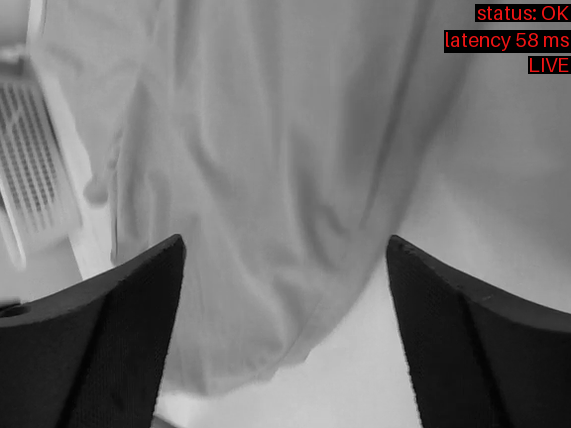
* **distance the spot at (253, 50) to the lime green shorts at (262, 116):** 3.8 cm
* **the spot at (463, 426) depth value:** 8.4 cm
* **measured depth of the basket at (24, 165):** 63.4 cm
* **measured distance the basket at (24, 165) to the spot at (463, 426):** 73.5 cm
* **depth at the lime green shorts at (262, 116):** 23.8 cm
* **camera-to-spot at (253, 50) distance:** 22.6 cm
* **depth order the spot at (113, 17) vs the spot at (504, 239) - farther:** The spot at (113, 17)
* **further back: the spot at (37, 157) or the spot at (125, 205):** The spot at (37, 157)
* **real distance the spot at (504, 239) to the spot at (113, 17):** 39.8 cm
